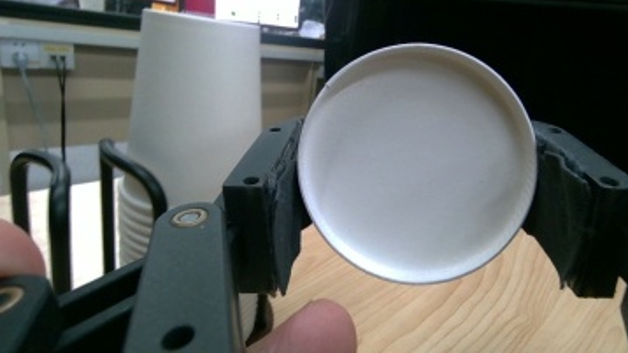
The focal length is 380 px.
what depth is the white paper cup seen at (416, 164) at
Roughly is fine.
10 centimetres.

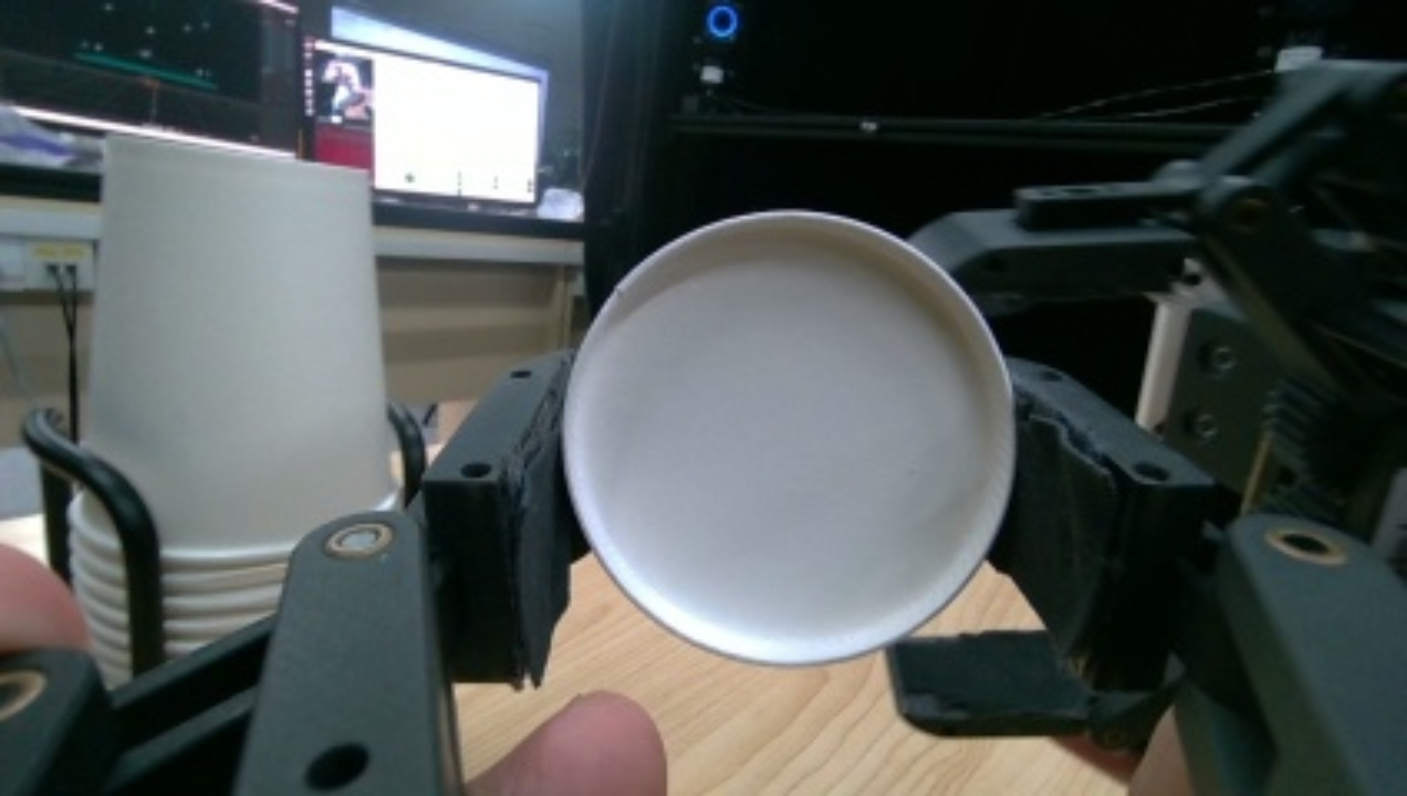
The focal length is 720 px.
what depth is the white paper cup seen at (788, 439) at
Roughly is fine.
10 centimetres.

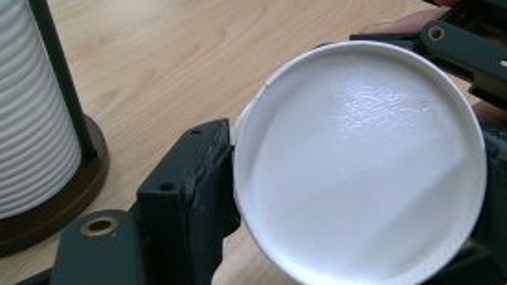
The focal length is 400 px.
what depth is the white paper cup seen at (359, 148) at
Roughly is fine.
9 centimetres.

